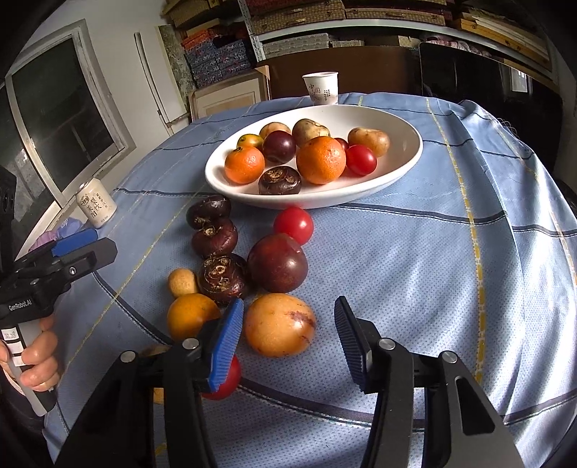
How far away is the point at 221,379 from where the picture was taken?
0.230ft

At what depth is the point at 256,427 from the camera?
0.092 meters

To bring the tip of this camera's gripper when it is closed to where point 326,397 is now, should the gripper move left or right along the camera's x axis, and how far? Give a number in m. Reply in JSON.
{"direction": "right", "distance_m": 0.018}

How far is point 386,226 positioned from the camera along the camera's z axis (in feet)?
0.558

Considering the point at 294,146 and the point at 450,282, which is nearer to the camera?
the point at 450,282

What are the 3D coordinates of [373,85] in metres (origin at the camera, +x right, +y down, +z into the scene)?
(0.445, -0.850, 0.892)

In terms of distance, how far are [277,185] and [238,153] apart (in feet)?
0.225

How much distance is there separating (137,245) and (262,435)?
0.252m

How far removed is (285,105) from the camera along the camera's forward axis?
1.566ft

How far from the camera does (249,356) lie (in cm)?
12.6

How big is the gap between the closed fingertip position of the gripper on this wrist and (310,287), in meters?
0.026

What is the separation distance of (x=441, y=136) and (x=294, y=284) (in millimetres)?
322

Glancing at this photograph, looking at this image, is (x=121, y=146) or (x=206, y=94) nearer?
(x=121, y=146)

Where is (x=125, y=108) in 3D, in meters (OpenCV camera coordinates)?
(-1.032, -0.859, 0.899)

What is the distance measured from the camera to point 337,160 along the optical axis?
178 mm

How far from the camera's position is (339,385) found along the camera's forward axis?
102mm

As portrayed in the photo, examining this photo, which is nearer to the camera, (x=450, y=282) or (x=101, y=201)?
(x=450, y=282)

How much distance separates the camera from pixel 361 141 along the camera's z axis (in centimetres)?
20.1

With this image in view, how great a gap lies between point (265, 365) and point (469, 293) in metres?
0.143

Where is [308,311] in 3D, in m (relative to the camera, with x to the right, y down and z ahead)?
(0.010, 0.036, 0.118)

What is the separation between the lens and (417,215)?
169 millimetres

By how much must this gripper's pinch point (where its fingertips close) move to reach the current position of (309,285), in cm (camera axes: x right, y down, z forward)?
(1.3, -0.9, 2.2)

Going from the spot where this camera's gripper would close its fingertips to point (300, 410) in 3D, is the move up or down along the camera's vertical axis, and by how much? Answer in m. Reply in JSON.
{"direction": "down", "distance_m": 0.053}

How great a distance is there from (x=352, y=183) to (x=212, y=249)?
140 mm

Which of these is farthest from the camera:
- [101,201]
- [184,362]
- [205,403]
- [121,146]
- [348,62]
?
[121,146]

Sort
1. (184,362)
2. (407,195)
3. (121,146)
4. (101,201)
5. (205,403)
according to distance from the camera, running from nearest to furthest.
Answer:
(184,362) → (205,403) → (407,195) → (101,201) → (121,146)

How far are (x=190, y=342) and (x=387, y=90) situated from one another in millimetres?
1300
